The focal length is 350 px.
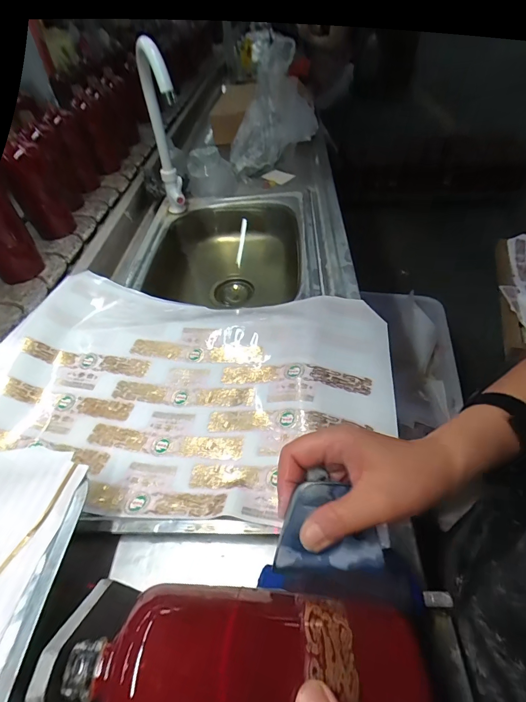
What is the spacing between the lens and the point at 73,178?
0.81 meters

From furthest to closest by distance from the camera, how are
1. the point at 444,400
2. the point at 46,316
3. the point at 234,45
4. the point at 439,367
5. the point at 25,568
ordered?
the point at 234,45 → the point at 439,367 → the point at 444,400 → the point at 46,316 → the point at 25,568

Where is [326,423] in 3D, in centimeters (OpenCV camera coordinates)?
(7.1, 8.1, 39.3)

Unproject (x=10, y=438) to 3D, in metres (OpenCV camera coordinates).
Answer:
(-0.302, 0.105, 0.423)

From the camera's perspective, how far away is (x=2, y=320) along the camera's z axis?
573 millimetres

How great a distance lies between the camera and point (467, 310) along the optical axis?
1115 millimetres

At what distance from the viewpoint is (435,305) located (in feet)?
3.76

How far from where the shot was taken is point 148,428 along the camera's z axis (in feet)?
1.43

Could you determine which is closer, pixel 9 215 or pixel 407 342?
pixel 9 215

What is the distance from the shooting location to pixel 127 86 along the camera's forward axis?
113.6 centimetres

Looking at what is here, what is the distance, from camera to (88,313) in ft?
1.88

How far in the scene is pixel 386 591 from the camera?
0.25 m

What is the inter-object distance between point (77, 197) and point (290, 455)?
844 millimetres

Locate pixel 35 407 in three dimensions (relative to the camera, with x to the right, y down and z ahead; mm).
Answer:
(-296, 74, 460)

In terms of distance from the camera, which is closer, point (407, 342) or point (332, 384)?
point (332, 384)

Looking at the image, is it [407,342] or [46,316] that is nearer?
[46,316]

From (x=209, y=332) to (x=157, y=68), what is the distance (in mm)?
415

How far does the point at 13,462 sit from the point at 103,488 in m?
0.09

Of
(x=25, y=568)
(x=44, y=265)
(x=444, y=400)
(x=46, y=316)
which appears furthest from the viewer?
(x=444, y=400)

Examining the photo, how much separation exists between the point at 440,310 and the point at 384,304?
178 millimetres

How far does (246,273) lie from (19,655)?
80.9 centimetres

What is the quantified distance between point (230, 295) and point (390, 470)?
0.56 m

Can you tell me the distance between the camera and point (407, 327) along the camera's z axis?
1096 millimetres
